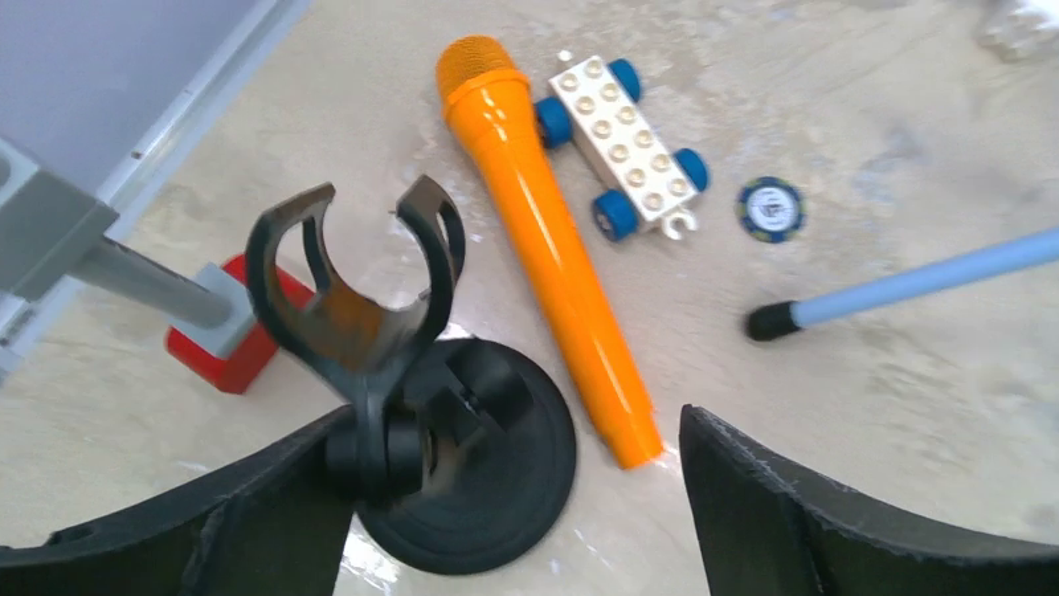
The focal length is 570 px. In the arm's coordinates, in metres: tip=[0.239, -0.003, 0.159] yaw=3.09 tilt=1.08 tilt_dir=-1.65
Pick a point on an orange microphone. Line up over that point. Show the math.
Orange microphone: pixel (483, 85)
Where the gripper would land: (521, 419)
Error right in the picture: about -0.021 m
Error up in the picture: about 0.169 m
Picture right, in the arm's axes = (cos(yaw), sin(yaw)) = (cos(3.09), sin(3.09)) = (-0.999, 0.052)
Picture up, in the arm's axes = (-sin(yaw), cos(yaw)) = (-0.052, -0.999)
Move = error right * picture right + error up * picture up = -0.021 * (-0.999, 0.052) + 0.169 * (-0.052, -0.999) = (0.012, -0.170) m
Goal = tip + move = (0.239, -0.003) + (0.012, -0.170) = (0.251, -0.173) m
Length of the move = sqrt(0.012^2 + (-0.170)^2) = 0.170 m
Lined up before moving (within 0.02 m)? 0.170 >= 0.02, so no
